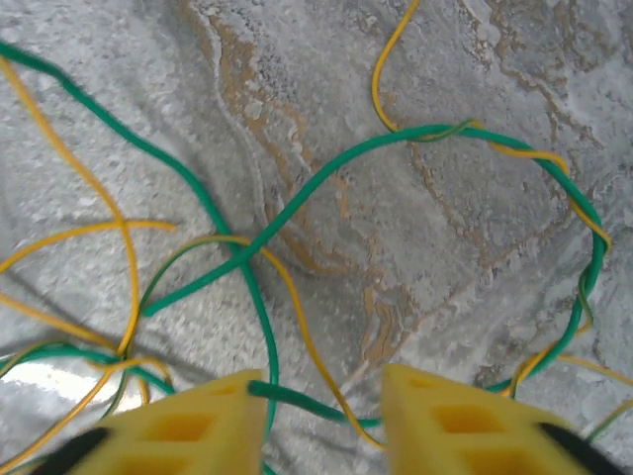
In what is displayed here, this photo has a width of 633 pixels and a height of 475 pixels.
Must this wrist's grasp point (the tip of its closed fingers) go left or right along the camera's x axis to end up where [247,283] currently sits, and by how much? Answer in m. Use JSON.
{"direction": "left", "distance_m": 0.023}

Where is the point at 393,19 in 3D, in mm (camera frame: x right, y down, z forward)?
(24, -69, 121)

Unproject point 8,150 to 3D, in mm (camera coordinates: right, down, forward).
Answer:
(-84, -24, 104)

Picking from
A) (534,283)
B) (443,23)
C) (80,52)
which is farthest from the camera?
(534,283)

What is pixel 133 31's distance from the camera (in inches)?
4.17

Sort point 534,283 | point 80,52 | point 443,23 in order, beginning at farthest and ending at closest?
point 534,283 → point 443,23 → point 80,52

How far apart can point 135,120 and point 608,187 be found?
0.172 m

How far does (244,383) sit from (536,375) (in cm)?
13.3

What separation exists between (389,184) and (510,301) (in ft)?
0.226

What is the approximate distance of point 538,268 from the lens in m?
0.149

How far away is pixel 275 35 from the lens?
114mm

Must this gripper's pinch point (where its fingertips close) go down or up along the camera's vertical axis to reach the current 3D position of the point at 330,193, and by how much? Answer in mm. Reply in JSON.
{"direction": "up", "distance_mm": 50}

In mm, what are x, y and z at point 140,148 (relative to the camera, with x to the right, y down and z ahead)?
(-51, -26, 111)

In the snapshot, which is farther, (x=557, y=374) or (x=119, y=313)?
(x=557, y=374)

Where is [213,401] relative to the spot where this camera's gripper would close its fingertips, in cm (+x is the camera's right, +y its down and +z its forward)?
(-2.1, -0.4, -2.0)

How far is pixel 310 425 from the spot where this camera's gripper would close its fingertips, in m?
0.055

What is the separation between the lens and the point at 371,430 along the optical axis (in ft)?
0.474

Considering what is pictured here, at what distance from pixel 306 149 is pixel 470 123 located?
0.059 metres

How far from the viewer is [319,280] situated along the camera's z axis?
13.0 cm

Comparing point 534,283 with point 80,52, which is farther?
point 534,283

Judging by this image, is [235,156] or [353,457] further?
[353,457]

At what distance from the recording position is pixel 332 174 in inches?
4.93

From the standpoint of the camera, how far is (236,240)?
12.0cm

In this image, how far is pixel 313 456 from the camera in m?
0.141

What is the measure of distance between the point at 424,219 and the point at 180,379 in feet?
0.322

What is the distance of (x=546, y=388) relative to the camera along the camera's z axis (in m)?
0.160

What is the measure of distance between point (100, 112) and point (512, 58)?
13.3cm
